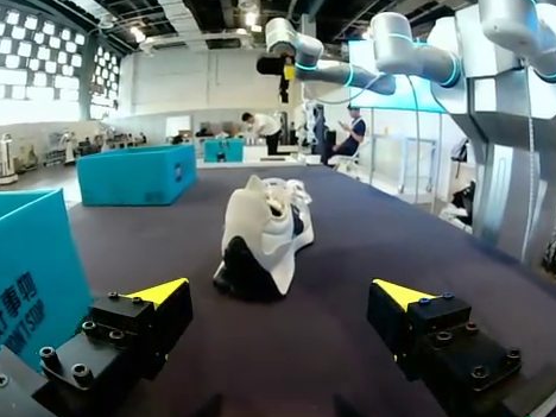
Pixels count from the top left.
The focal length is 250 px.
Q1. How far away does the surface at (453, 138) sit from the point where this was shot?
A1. I'd estimate 263 cm.

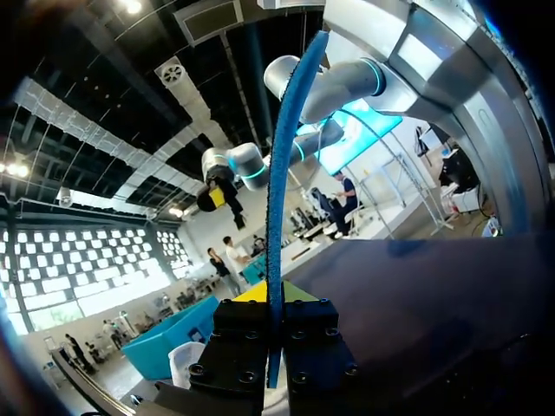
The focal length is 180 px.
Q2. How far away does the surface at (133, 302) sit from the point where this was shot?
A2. I'd estimate 430 cm.

